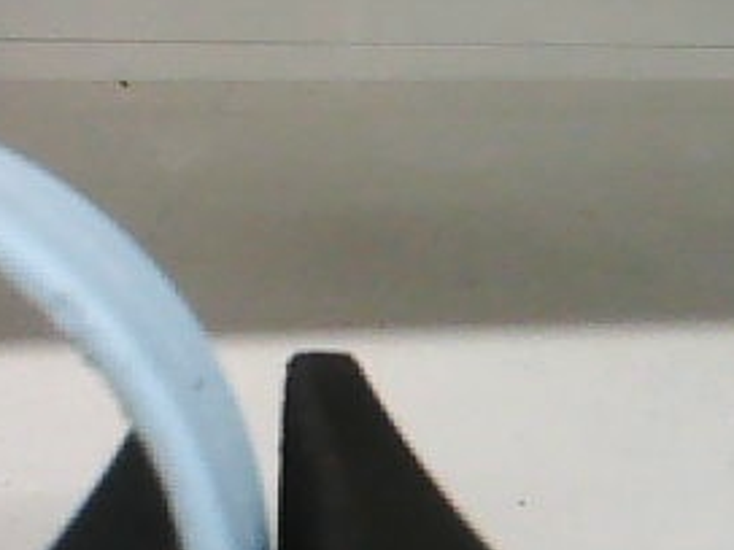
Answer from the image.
point x=584, y=368 depth: 475 mm.
farther item, point x=389, y=381 vs point x=317, y=416: Point x=389, y=381.
closer to viewer point x=532, y=489 vs point x=435, y=287: Point x=532, y=489.
range point x=532, y=489 to point x=559, y=440: 26 mm.
3D dist point x=317, y=416 to point x=435, y=287: 400 mm.
camera depth of point x=559, y=440: 441 mm.
point x=98, y=284 distance from lens: 109 mm.
